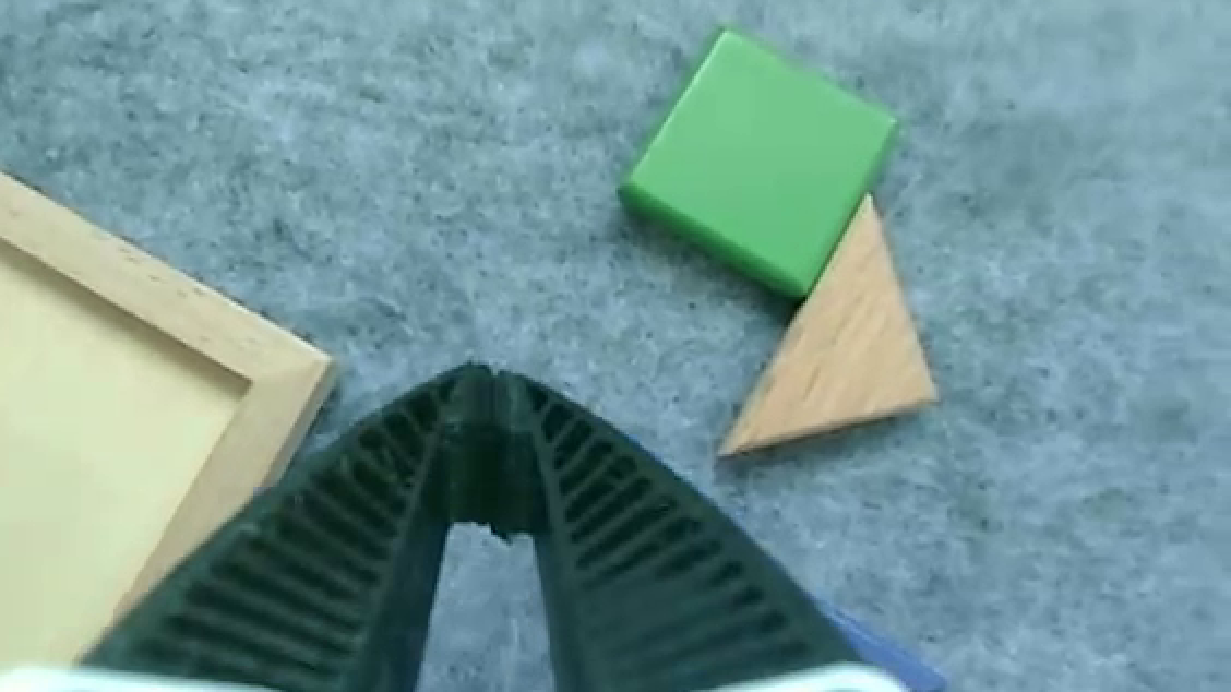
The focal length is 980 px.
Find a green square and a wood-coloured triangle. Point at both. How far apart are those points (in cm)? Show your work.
Green square: pixel (762, 162), depth ≈ 16.4 cm
Wood-coloured triangle: pixel (843, 341), depth ≈ 15.6 cm
Difference in the image plane ≈ 3.1 cm
Depth difference = 16.4 − 15.6 = 0.8 cm
Total distance = √(difference in the image plane² + depth difference²) = √(3.1² + 0.8²) = 3.2 cm
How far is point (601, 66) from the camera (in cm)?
18.0
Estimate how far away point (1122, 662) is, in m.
0.15
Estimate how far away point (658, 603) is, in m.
0.09
